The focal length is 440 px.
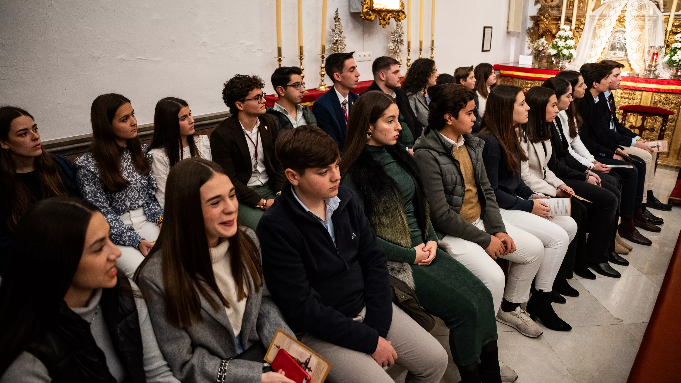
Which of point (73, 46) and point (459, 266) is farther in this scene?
point (73, 46)

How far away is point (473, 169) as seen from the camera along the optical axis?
2.66 meters

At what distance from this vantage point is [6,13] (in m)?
2.80

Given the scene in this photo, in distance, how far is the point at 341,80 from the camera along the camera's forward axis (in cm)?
387

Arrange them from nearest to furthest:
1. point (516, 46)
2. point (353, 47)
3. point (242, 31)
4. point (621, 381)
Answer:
point (621, 381)
point (242, 31)
point (353, 47)
point (516, 46)

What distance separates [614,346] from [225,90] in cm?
289

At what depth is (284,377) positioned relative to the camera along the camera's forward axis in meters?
1.45

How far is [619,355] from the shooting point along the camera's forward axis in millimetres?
2438

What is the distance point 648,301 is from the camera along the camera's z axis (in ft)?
9.72

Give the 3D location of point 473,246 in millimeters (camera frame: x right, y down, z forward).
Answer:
(737, 306, 2449)

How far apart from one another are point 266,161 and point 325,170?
4.87 feet

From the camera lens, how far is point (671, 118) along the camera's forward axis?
226 inches

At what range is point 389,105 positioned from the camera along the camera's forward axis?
2.21 m

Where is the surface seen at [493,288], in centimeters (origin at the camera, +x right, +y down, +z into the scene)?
(80, 51, 231)

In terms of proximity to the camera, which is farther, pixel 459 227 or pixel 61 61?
pixel 61 61

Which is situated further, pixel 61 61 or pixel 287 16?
pixel 287 16

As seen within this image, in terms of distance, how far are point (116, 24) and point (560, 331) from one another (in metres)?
3.75

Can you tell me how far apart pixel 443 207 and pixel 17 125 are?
2199 mm

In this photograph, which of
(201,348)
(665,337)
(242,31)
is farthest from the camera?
(242,31)

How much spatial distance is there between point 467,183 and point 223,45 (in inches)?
108

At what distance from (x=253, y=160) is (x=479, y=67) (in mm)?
3511

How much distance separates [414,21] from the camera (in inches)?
247

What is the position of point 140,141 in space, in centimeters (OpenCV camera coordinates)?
(-123, -31, 271)
